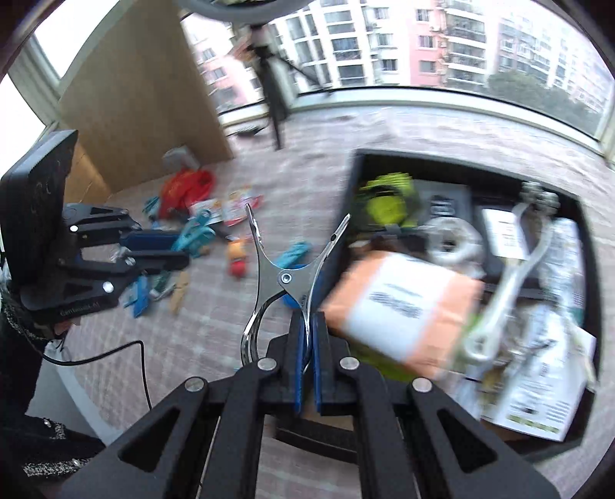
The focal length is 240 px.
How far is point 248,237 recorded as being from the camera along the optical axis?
30.6 cm

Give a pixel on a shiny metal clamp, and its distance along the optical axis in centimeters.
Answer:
(286,276), 12.9 centimeters

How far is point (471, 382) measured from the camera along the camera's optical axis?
15.0cm

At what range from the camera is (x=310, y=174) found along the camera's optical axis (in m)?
0.328

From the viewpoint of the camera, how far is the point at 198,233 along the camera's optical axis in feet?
1.011

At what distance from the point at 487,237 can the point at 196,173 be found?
44.0 centimetres

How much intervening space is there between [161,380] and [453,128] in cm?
59.8

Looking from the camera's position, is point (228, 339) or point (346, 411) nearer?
point (346, 411)

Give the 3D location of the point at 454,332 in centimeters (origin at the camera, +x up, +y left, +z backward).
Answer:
(-5.1, -9.8, -13.1)

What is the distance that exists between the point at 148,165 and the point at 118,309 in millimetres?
337

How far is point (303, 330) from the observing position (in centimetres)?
10.4

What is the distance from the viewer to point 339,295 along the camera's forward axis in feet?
0.628

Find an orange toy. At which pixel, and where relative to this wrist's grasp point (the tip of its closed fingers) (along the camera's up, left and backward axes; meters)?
[236,255], offset (0.037, 0.088, -0.150)

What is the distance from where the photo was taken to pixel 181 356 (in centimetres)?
25.6

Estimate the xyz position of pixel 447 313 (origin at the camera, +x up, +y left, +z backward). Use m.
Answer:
(-0.040, -0.096, -0.140)

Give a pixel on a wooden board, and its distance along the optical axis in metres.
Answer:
(142,96), 0.293 metres

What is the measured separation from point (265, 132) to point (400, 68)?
0.982 ft

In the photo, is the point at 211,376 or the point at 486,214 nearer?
the point at 486,214

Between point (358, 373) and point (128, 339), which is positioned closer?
point (358, 373)

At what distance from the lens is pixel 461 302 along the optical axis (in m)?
0.140
